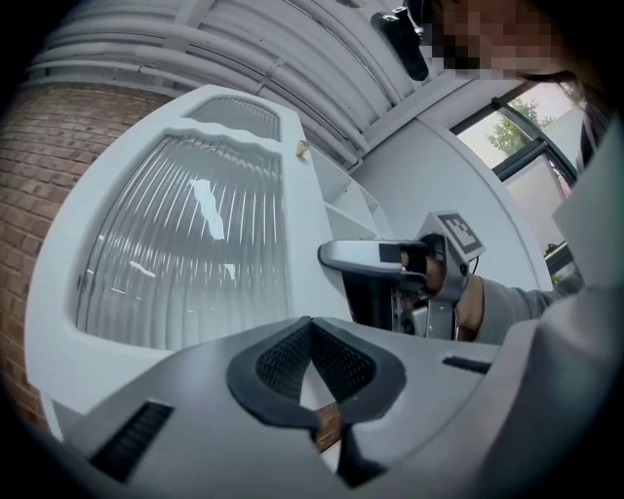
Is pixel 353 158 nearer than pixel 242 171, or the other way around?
pixel 242 171

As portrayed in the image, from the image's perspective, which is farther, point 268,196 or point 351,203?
point 351,203

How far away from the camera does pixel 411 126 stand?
1.07 metres

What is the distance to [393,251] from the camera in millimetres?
116

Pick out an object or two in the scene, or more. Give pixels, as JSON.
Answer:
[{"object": "ribbed glass", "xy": [185, 244]}]

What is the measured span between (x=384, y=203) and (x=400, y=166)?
403mm

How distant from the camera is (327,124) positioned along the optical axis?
964 millimetres

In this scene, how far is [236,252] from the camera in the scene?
0.14m

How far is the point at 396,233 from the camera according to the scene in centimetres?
110.3

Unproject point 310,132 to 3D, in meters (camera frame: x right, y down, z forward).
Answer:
(-0.008, -0.899, 0.972)

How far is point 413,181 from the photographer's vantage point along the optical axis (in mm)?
1041

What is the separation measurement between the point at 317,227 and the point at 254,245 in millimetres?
76

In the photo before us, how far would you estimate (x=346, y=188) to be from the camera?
715 mm

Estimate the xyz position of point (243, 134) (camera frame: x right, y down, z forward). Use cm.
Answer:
(-10.8, -18.0, 18.6)

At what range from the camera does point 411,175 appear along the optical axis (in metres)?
1.06

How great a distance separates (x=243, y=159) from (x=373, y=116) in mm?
1815

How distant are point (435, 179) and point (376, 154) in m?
0.72

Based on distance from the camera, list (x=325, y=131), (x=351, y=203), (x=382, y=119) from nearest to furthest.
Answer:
1. (x=351, y=203)
2. (x=325, y=131)
3. (x=382, y=119)
